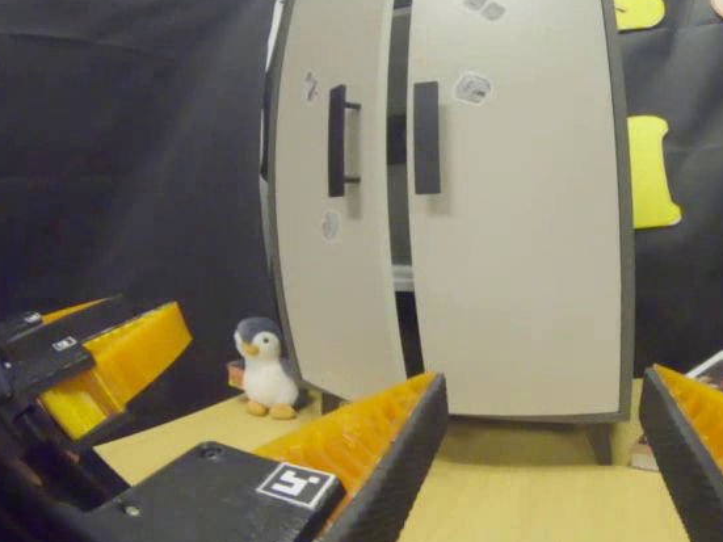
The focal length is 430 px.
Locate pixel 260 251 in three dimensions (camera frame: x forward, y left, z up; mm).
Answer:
(1318, 326, 59)

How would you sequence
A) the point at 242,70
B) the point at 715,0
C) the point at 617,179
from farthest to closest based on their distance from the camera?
the point at 242,70 > the point at 715,0 > the point at 617,179

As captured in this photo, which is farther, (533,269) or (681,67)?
(681,67)

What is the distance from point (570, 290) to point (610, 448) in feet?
0.990

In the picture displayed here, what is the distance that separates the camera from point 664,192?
74.1 cm

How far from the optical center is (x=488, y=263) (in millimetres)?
471

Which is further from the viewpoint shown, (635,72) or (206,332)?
(206,332)

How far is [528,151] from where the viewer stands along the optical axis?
429 mm

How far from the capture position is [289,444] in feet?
0.362

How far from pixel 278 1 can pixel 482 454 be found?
5.108 feet

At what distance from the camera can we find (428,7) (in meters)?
0.459

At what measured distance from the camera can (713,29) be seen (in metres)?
0.589

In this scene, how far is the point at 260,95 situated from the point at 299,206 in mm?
802

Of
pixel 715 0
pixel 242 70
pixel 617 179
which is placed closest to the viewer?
pixel 617 179

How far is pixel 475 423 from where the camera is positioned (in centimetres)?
70.9

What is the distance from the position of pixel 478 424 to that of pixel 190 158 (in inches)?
41.80

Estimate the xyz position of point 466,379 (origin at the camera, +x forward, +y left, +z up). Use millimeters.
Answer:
(513, -124, -160)

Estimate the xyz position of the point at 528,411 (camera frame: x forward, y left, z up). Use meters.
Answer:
(0.487, -0.196, -0.212)

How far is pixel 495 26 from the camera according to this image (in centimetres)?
42.1

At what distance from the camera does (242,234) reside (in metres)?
1.273

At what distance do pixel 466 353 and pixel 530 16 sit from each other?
0.491m

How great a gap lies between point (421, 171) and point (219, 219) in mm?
910
